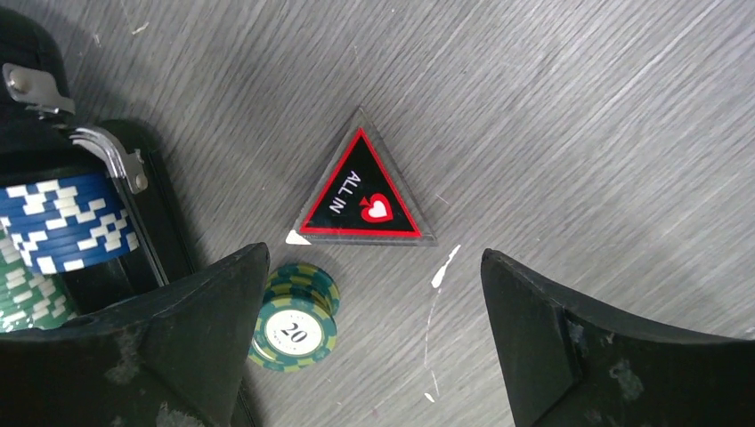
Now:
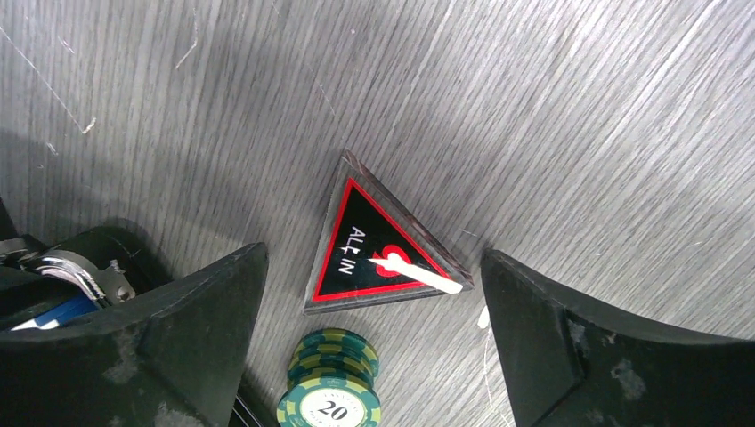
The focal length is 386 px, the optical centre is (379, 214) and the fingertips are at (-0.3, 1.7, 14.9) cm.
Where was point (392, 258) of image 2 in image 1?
[377, 206]
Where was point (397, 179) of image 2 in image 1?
[397, 140]
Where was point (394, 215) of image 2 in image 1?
[388, 169]
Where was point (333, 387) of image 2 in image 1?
[300, 309]
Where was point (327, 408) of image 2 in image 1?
[289, 330]
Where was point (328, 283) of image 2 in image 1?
[318, 216]
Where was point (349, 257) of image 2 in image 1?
[341, 197]
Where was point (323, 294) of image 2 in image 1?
[310, 226]
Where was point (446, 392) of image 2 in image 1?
[390, 342]
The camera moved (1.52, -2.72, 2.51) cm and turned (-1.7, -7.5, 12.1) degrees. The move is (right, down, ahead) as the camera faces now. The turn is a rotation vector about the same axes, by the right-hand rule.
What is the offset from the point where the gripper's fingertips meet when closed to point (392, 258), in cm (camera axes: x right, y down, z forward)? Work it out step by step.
Match in image 1: (377, 206)
Lens distortion: small
Without the rotation = (377, 206) rotated by (1.7, 7.5, -12.1) degrees = (425, 190)
Shift in y = 190 - 258 = -68 px
Pixels from centre = 190 - 214 = -24 px
Depth = (focal length · move down - pixels from centre · move ahead) / shift = (386 · (-2.72) - (-24) · 2.51) / (-68) = (-1049.92 - (-60.24)) / (-68) = -989.68 / (-68) = 14.6 cm
Right of the camera = (x - centre x) · depth / focal length = (392 - 379) · 14.6 / 386 = 0.5 cm
Down from the camera = (y - centre y) · depth / focal length = (258 - 214) · 14.6 / 386 = 1.7 cm
Offset = (right, down, depth) - fingertips = (0.5, 1.7, 14.6) - (-0.3, 1.7, 14.9) = (0.8, 0.0, -0.3) cm
Between the fingers? yes
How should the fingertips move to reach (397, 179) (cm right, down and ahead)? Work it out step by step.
Match in image 1: (397, 140)
Lens distortion: small
Without the rotation = (397, 140) rotated by (1.7, 7.5, -12.1) degrees = (431, 120)
Shift in y = 120 - 179 = -59 px
Pixels from centre = 120 - 214 = -94 px
Depth = (focal length · move down - pixels from centre · move ahead) / shift = (386 · (-2.72) - (-94) · 2.51) / (-59) = (-1049.92 - (-235.94)) / (-59) = -813.98 / (-59) = 13.8 cm
Right of the camera = (x - centre x) · depth / focal length = (397 - 379) · 13.8 / 386 = 0.6 cm
Down from the camera = (y - centre y) · depth / focal length = (179 - 214) · 13.8 / 386 = -1.3 cm
Offset = (right, down, depth) - fingertips = (0.6, -1.3, 13.8) - (-0.3, 1.7, 14.9) = (0.9, -3.0, -1.1) cm
Between the fingers? no
